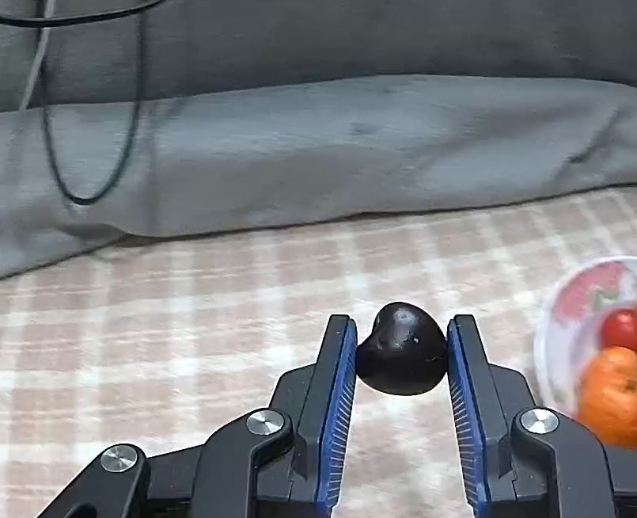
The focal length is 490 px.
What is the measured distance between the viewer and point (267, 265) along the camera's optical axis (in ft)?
0.90

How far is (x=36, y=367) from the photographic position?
0.21m

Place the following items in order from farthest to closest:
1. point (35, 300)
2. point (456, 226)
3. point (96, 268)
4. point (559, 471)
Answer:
point (456, 226), point (96, 268), point (35, 300), point (559, 471)

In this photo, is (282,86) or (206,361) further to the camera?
(282,86)

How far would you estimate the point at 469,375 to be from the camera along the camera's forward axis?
9.6 cm

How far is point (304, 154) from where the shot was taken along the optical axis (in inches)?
10.51

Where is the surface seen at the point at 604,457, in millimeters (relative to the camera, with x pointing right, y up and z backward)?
(45, -34, -65)

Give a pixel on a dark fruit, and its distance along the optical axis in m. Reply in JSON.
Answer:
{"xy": [400, 349], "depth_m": 0.117}

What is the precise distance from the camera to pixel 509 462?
0.243 feet

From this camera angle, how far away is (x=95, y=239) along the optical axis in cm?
26.4

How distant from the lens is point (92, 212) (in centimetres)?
24.9

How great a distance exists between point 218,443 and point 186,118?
0.21 m

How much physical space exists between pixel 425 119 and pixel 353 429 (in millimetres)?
189

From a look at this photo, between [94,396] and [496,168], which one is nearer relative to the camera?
[94,396]

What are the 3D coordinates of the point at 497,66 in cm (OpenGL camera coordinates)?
(12.5, 13.6, -31.1)

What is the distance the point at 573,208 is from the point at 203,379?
287 millimetres

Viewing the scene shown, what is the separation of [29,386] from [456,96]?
305mm

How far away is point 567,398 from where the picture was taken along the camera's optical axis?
0.640 feet
